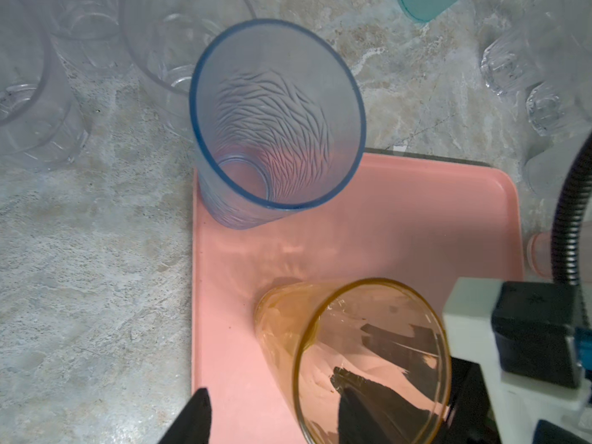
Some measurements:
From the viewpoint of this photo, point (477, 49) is 39.4 cm away.
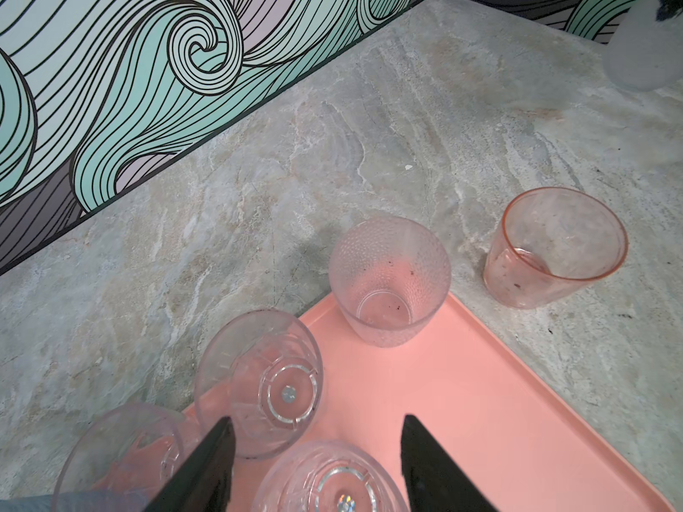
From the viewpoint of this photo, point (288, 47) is 47.5 cm away.
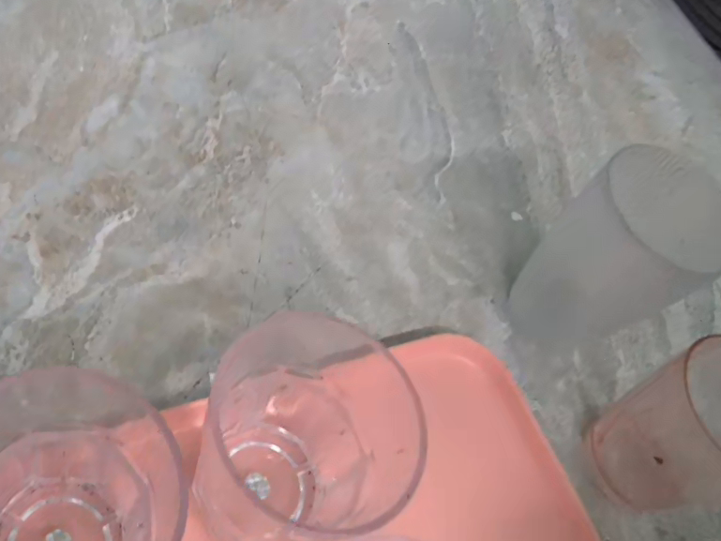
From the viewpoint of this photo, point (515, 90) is 55.9 cm away.
